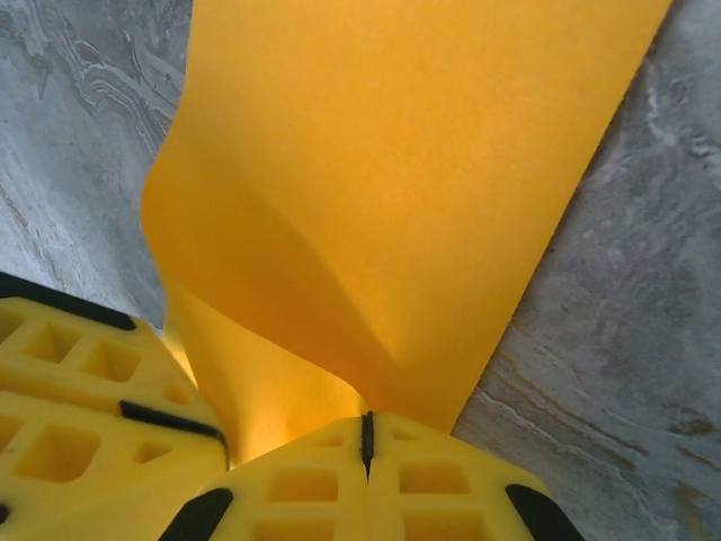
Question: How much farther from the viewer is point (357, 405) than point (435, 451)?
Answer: Roughly 23 mm.

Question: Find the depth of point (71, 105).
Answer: Roughly 154 mm.

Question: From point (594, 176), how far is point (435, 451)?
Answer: Roughly 51 mm.

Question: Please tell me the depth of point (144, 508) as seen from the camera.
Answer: Roughly 78 mm.

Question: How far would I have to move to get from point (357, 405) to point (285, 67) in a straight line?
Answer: Roughly 75 mm.

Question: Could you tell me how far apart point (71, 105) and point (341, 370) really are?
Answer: Roughly 138 mm.

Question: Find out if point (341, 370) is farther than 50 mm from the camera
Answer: Yes.

